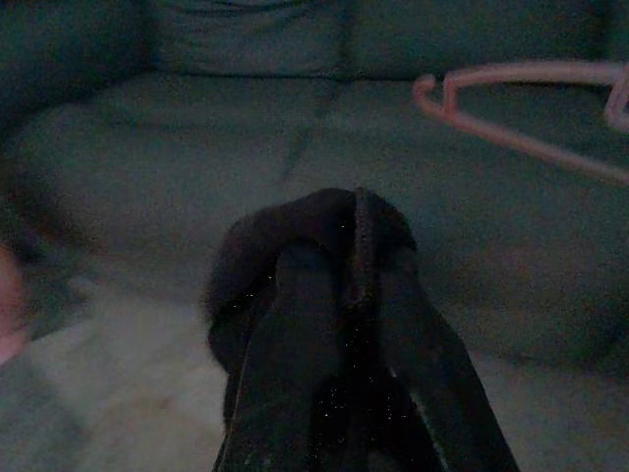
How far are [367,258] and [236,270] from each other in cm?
5.0

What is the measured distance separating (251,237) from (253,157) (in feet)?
1.605

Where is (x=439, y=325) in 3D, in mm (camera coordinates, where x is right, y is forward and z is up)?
(20, 66, -15)

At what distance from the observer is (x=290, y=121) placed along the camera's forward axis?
67.0 centimetres

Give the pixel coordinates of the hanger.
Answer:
(522,108)

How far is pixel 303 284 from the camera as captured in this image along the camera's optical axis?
72 mm

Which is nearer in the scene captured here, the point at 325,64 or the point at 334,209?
the point at 334,209

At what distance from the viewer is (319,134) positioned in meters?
0.624

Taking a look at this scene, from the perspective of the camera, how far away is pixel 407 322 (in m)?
0.064

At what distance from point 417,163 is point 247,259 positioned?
484mm

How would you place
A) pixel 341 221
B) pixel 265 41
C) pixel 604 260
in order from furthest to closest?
pixel 265 41, pixel 604 260, pixel 341 221

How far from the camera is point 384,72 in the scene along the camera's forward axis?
0.865 meters

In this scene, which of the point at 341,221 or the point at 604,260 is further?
the point at 604,260

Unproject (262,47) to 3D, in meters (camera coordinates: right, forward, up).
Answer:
(-0.121, 0.878, 0.419)

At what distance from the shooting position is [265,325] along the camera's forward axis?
0.067m

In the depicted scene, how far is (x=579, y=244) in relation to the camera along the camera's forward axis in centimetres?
47.3

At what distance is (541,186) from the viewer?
1.668 feet

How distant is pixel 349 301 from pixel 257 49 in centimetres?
92.3
